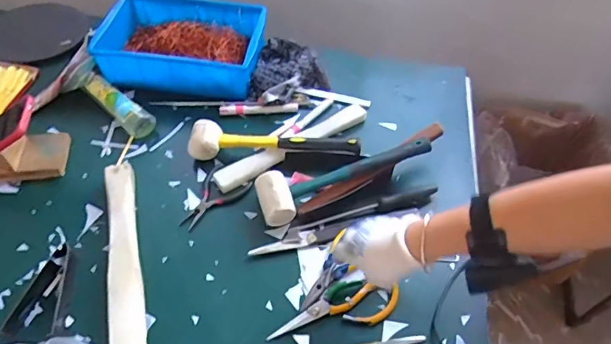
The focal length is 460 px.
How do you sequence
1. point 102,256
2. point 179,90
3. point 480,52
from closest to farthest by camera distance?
1. point 102,256
2. point 179,90
3. point 480,52

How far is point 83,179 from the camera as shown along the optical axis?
0.778 meters

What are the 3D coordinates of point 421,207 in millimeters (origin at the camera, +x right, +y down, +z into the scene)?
(192, 59, 751)

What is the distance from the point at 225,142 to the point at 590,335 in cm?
132.3

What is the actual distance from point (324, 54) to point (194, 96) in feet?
0.881

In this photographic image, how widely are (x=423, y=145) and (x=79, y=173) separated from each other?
1.867 ft

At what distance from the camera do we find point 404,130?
86.9cm

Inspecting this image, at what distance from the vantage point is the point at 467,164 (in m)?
0.828

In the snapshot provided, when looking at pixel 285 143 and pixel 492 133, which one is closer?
pixel 285 143

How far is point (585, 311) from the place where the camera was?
4.677ft

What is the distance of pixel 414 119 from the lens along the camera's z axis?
879mm

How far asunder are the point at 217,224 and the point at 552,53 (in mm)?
1379

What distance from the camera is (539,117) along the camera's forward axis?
138.6 cm

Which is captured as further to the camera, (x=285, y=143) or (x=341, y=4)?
(x=341, y=4)

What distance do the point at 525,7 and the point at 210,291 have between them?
51.21 inches

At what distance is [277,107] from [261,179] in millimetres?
198

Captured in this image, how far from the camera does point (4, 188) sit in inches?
29.87

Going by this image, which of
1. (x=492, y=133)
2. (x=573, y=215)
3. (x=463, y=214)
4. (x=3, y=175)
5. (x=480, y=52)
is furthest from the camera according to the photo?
(x=480, y=52)

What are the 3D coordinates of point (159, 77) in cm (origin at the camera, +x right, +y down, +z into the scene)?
(-26.7, -17.4, 86.7)

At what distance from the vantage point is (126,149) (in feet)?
2.677

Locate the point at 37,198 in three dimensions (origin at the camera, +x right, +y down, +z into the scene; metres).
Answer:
(-0.421, 0.042, 0.753)

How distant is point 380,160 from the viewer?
0.742m

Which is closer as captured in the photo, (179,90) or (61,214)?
(61,214)
